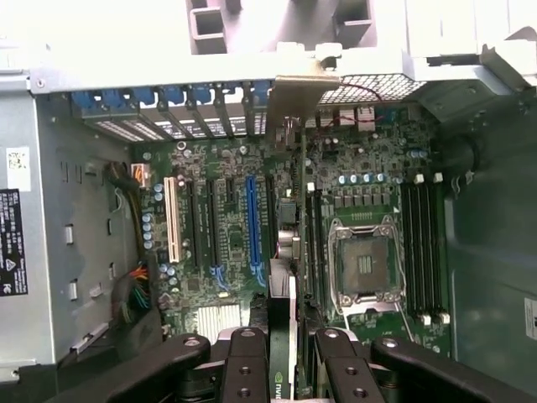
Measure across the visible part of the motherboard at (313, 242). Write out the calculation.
True size: about 30.5 cm
Opposite edges: (158, 260), (443, 228)
Size in the image = sqrt((443 - 158)^2 + (260 - 228)^2) = 287 px
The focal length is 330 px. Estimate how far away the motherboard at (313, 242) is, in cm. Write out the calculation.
Distance from the camera = focal length * true size / size in the image = 330 * 30.5 / 287 = 35.1 cm
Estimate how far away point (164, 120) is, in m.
0.263
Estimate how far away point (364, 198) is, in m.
0.347
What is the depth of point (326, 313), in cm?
34.7
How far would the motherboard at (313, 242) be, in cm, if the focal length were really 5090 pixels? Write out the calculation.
Distance from the camera = focal length * true size / size in the image = 5090 * 30.5 / 287 = 540.9 cm
